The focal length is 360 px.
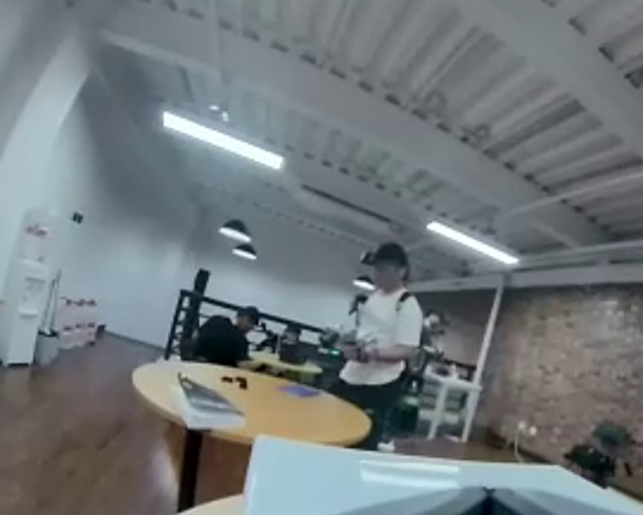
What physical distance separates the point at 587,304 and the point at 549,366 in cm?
85.3

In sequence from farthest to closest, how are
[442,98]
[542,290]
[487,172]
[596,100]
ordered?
[542,290] > [487,172] > [442,98] > [596,100]

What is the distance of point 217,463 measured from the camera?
1755 millimetres

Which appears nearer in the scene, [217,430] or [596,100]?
[217,430]

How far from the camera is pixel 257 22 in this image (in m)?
2.486

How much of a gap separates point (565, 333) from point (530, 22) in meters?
3.269

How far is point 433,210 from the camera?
4.487 metres

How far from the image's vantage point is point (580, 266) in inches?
133.16

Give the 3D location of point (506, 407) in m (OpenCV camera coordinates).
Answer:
(2.175, 1.861, 3.764)

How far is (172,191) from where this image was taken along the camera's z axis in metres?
5.001

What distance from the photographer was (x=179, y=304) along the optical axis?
4.193 meters

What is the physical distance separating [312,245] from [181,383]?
417.3 centimetres

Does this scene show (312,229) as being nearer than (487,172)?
No

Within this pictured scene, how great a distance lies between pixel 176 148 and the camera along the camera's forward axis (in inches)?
193.94

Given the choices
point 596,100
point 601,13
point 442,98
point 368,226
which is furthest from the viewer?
point 368,226

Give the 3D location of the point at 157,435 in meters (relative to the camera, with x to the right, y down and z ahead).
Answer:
(-1.230, 1.171, 2.488)

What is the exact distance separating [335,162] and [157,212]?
2.377 metres

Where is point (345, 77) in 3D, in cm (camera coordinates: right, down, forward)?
(10.4, -134.9, 270.9)

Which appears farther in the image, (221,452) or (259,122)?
(259,122)

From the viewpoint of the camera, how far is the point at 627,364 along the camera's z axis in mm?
2333

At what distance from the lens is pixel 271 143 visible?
171.94 inches

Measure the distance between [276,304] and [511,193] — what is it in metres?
3.387

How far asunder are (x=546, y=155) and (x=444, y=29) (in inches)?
52.01
